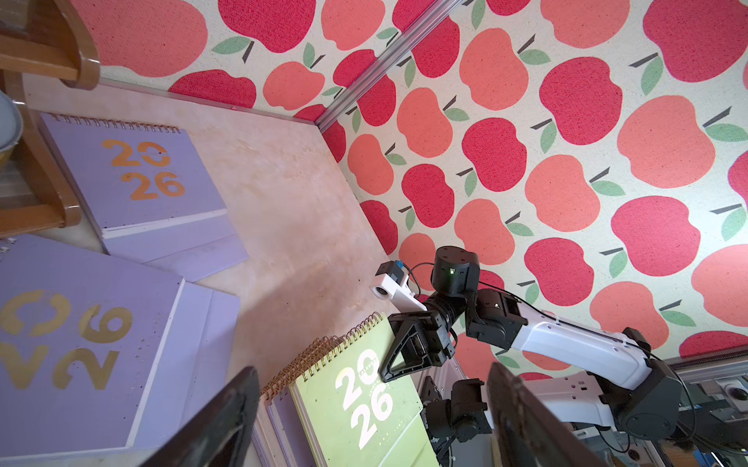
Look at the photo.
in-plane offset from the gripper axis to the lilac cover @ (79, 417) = left: 23 cm, then down: 14 cm
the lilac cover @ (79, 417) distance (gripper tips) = 28 cm
